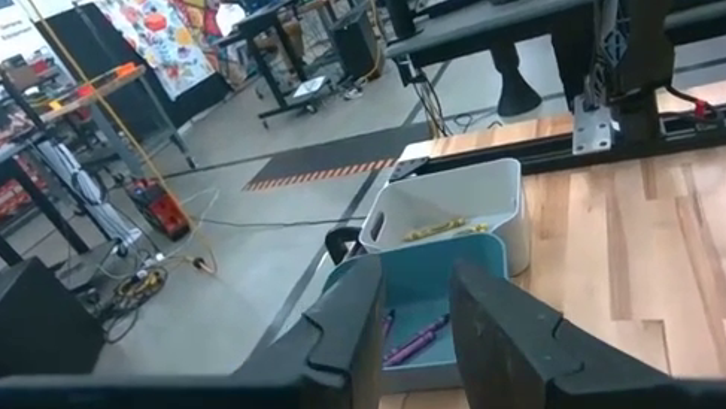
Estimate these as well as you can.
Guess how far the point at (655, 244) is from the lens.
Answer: The point at (655, 244) sits about 50.3 centimeters away.
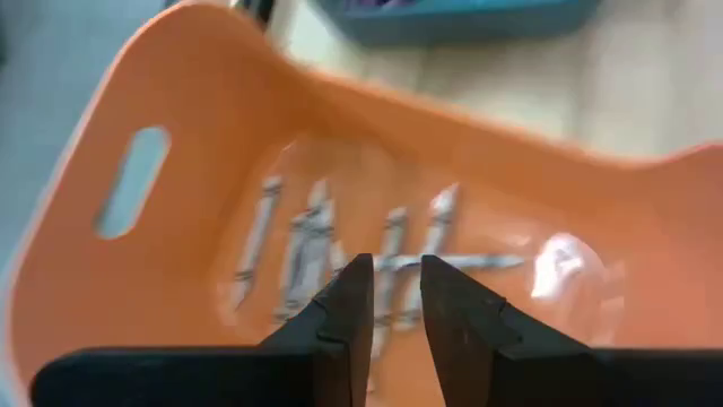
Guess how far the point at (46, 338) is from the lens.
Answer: The point at (46, 338) sits about 15.8 centimeters away.
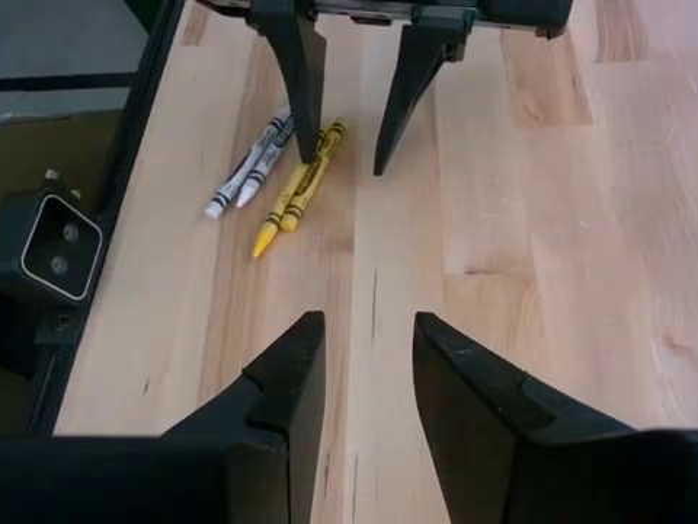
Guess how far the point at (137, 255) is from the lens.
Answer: The point at (137, 255) sits about 25.6 centimeters away.
